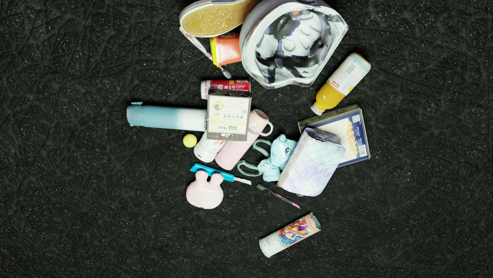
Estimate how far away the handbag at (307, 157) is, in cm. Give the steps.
Opposite edges: (330, 133), (297, 195)
True size across the line of sight ~ 20.2 cm
Apparent size = sqrt((330 - 297)**2 + (195 - 133)**2) = 70 px
Focal length ~ 350 px
Depth = focal length * true size / apparent size = 350 * 20.2 / 70 = 101.0 cm
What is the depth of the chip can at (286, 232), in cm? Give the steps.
Opposite edges: (261, 251), (318, 220)
True size across the line of sight ~ 22.5 cm
Apparent size = sqrt((318 - 261)**2 + (251 - 220)**2) = 65 px
Depth = focal length * true size / apparent size = 350 * 22.5 / 65 = 121.2 cm
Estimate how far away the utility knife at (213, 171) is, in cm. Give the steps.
Opposite edges: (191, 166), (251, 183)
True size across the line of sight ~ 19.9 cm
Apparent size = sqrt((251 - 191)**2 + (183 - 166)**2) = 62 px
Depth = focal length * true size / apparent size = 350 * 19.9 / 62 = 112.3 cm
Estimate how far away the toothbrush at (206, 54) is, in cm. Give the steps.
Opposite edges: (180, 26), (231, 77)
True size across the line of sight ~ 19.1 cm
Apparent size = sqrt((231 - 180)**2 + (77 - 26)**2) = 72 px
Depth = focal length * true size / apparent size = 350 * 19.1 / 72 = 92.8 cm
